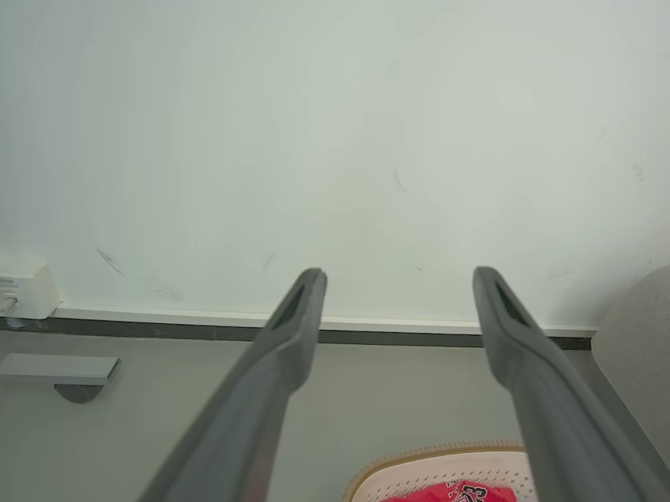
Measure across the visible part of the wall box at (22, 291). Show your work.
Actual size: about 11.9 cm
Endpoints: (4, 255), (37, 319)
Size in pixels = sqrt((37 - 4)^2 + (319 - 255)^2) = 72 px
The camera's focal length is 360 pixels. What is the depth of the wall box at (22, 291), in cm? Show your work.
Distance = focal length * actual size / size in pixels = 360 * 11.9 / 72 = 59.5 cm
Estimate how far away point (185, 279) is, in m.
0.654
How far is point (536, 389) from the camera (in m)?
0.073
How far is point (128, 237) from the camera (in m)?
0.598
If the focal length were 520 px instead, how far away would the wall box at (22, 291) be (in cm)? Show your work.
Distance = focal length * actual size / size in pixels = 520 * 11.9 / 72 = 85.9 cm
